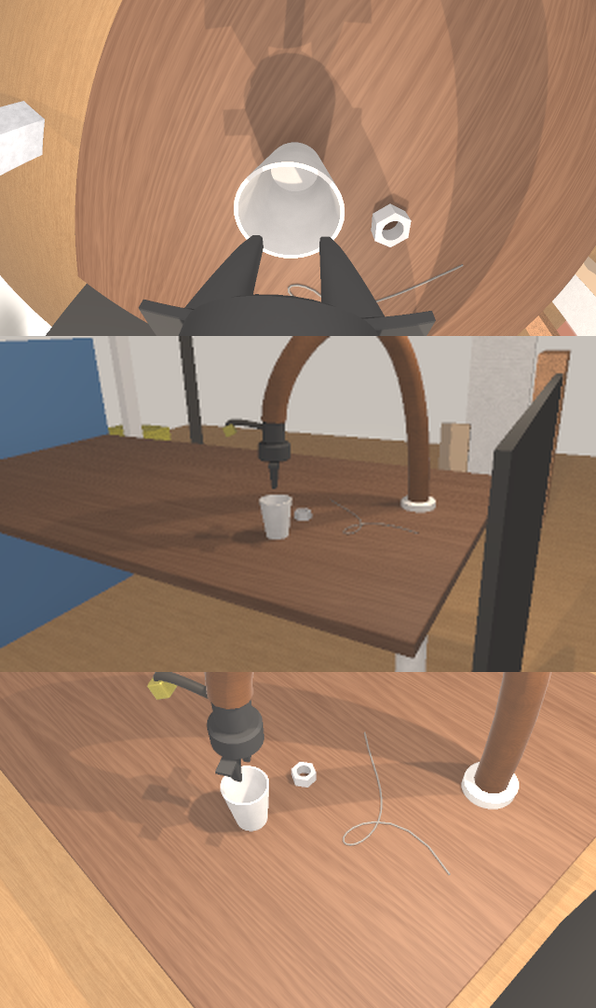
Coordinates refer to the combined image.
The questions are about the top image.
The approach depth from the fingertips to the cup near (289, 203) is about 9.7 cm.
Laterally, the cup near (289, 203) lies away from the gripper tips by 0.7 cm to the left.
